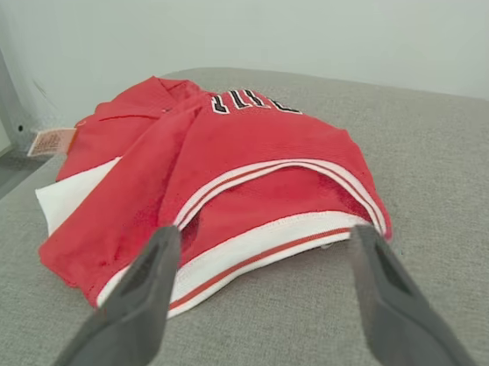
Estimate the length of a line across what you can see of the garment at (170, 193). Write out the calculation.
Actual span ≈ 19.4 cm
Edges: (47, 238), (343, 131)
Span in the image = √((343 - 47)² + (238 - 131)²) = 315 px
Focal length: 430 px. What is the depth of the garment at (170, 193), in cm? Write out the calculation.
Distance = focal length × actual span / span in the image = 430 × 19.4 / 315 = 26.5 cm
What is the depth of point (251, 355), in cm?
20.9
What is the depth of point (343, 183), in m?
0.245
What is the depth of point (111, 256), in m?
0.242
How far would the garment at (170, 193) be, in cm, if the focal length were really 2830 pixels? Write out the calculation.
Distance = focal length × actual span / span in the image = 2830 × 19.4 / 315 = 174.3 cm
